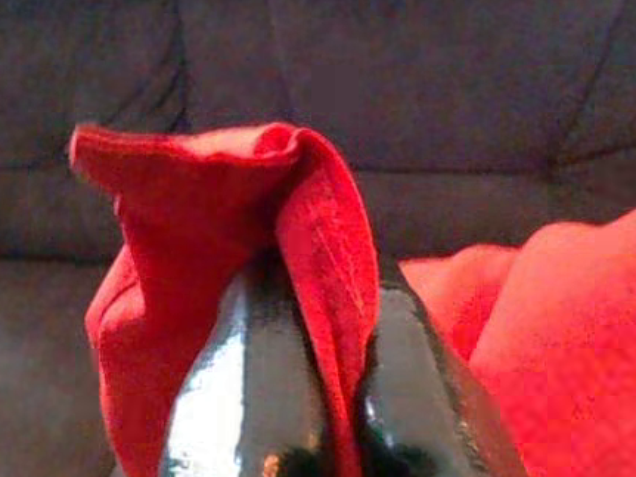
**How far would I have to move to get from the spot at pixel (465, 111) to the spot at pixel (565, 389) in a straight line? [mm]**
497 mm

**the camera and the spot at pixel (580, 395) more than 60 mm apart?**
yes

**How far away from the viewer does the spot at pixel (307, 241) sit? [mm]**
68 mm

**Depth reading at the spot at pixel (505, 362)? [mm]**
99 mm

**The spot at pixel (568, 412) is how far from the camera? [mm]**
94 mm

